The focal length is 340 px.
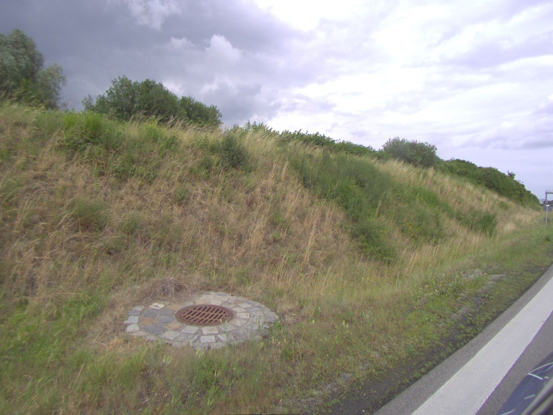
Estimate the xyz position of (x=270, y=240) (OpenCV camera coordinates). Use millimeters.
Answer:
(-145, 782, 8433)

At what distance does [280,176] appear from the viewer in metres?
11.9

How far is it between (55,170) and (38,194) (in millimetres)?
839

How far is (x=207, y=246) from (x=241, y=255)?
77 cm

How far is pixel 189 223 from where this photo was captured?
24.4 ft

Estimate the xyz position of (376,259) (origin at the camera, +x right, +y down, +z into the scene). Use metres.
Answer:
(2.86, 1.44, 9.94)

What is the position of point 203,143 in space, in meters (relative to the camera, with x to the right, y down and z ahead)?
(-2.36, -2.01, 11.01)

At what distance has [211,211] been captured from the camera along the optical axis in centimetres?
801

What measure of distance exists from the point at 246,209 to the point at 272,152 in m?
4.30

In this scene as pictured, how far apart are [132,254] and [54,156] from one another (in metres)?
3.24

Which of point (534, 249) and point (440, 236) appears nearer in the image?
point (534, 249)

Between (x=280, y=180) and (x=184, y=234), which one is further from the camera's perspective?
(x=280, y=180)

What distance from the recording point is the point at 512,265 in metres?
8.74

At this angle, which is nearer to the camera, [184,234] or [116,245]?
[116,245]

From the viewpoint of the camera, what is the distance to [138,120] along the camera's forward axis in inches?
387

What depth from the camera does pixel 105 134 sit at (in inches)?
335

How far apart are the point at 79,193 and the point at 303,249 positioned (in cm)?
521

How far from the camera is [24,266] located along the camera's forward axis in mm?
4698

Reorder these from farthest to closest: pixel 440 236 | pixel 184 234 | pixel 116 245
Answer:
pixel 440 236 > pixel 184 234 > pixel 116 245

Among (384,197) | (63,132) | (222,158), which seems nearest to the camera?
(63,132)

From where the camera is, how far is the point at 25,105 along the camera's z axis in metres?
8.27

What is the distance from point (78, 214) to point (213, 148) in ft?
19.0

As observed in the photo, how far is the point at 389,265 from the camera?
9599mm
